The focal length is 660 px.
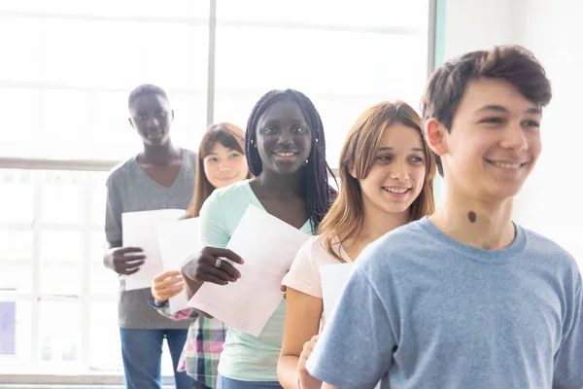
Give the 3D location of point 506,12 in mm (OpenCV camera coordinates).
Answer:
(1083, -916, 3324)

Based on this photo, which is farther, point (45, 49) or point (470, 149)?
point (45, 49)

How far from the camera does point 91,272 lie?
343 centimetres

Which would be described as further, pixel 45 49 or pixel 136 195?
pixel 45 49

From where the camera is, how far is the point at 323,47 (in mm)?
3545

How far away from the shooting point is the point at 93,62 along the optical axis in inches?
135

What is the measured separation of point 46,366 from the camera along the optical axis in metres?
3.44

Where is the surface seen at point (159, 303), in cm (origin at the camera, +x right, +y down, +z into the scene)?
(-43, 36, 218)

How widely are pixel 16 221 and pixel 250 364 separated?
238cm

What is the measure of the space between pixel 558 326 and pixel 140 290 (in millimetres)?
1939

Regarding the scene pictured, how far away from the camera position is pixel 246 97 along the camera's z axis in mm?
3475

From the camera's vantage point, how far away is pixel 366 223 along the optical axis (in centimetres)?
129

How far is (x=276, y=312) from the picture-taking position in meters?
1.47

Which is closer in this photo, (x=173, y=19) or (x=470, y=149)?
(x=470, y=149)

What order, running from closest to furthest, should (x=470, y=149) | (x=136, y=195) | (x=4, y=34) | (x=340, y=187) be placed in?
(x=470, y=149)
(x=340, y=187)
(x=136, y=195)
(x=4, y=34)

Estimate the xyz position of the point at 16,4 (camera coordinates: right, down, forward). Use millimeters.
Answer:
(-1418, -978, 3402)

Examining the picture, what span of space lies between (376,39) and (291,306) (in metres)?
2.63

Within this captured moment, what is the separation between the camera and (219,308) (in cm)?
148

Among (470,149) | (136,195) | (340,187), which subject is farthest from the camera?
(136,195)

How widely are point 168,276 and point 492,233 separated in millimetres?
1391

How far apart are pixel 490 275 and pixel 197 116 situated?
9.15 ft

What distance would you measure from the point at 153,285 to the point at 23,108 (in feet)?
5.67

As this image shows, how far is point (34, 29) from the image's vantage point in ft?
11.1
